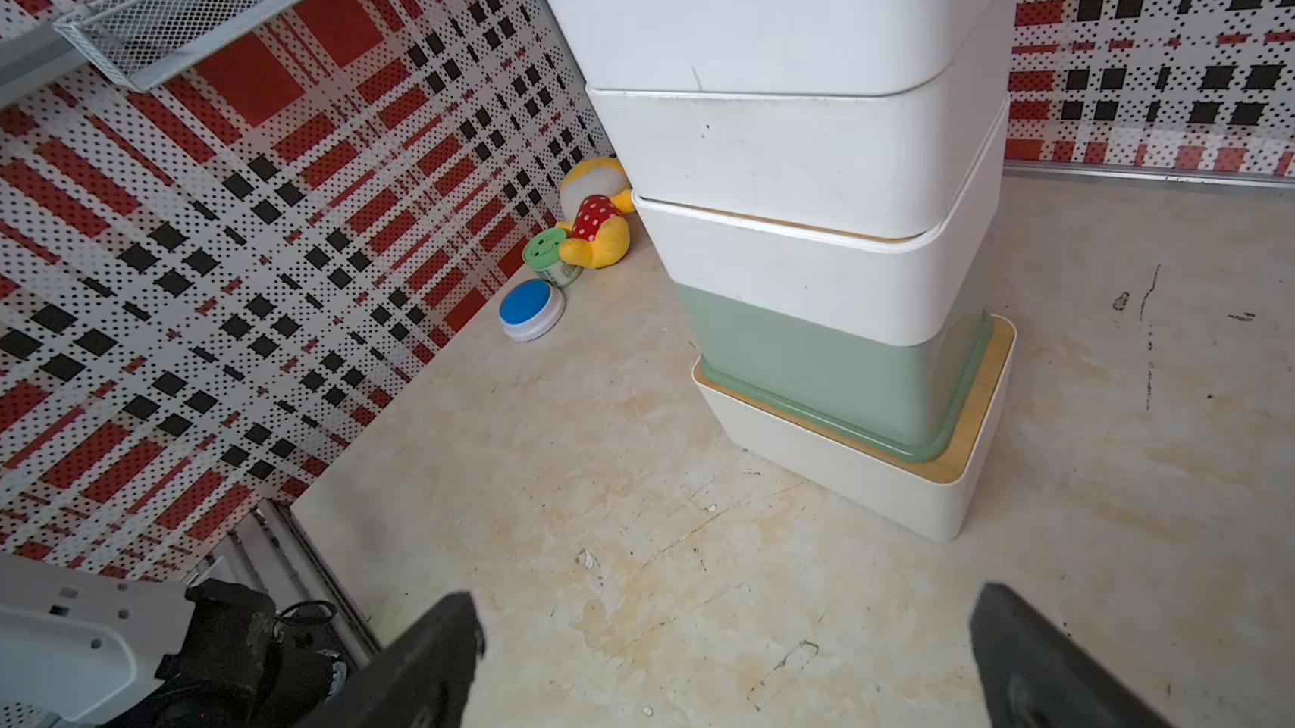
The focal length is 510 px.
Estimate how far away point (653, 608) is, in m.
0.41
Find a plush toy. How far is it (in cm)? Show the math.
Position in the image: (595, 185)
Edge pixels: (592, 268), (600, 158)
Size in the image = √((600 - 592)² + (268 - 158)²) = 110 px
Physical size ≈ 15.9 cm
Distance = focal length × physical size / size in the image = 510 × 15.9 / 110 = 73.7 cm
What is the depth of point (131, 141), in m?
0.49
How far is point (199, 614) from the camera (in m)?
0.36
